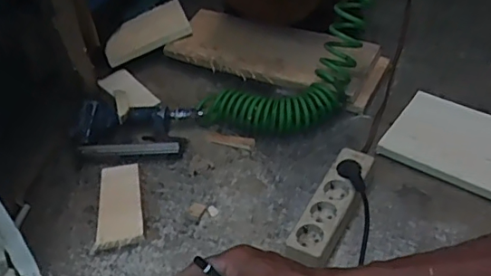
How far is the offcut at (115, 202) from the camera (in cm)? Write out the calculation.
Endpoints: (118, 165), (118, 248)
Physical size ≈ 13.2 cm
Size in the image = 248 − 165 = 83 px
Focal length ≈ 530 px
Distance from the camera = focal length × physical size ÷ size in the image = 530 × 13.2 ÷ 83 = 84.3 cm
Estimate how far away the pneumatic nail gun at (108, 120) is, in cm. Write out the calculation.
Endpoints: (81, 108), (199, 118)
Physical size ≈ 20.9 cm
Size in the image = √((199 − 81)² + (118 − 108)²) = 118 px
Distance from the camera = focal length × physical size ÷ size in the image = 530 × 20.9 ÷ 118 = 93.9 cm
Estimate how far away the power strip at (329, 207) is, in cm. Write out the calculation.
Endpoints: (360, 152), (301, 262)
Physical size ≈ 18.4 cm
Size in the image = √((360 − 301)² + (262 − 152)²) = 125 px
Distance from the camera = focal length × physical size ÷ size in the image = 530 × 18.4 ÷ 125 = 78.0 cm
